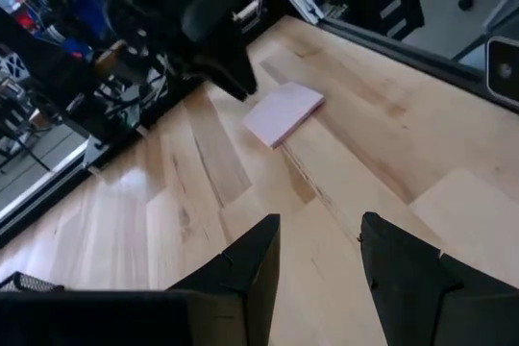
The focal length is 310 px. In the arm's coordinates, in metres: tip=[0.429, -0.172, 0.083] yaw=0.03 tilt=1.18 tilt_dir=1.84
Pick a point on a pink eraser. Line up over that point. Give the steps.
Pink eraser: pixel (283, 110)
Where the gripper would land: (405, 317)
Error right in the image ≈ -0.079 m
Error up in the image ≈ 0.234 m
Image right, in the arm's axes = (cos(yaw), sin(yaw)) = (cos(0.03), sin(0.03)) = (1.000, 0.030)
Image up, in the arm's axes = (-sin(yaw), cos(yaw)) = (-0.030, 1.000)
Move = error right × image right + error up × image up = -0.079 × (1.000, 0.030) + 0.234 × (-0.030, 1.000) = (-0.086, 0.232) m
New position = tip + move = (0.429, -0.172) + (-0.086, 0.232) = (0.343, 0.060) m
Distance to move = √((-0.086)² + 0.232²) = 0.247 m
Lined up before moving (within 0.02 m)? 0.247 ≥ 0.02, so no
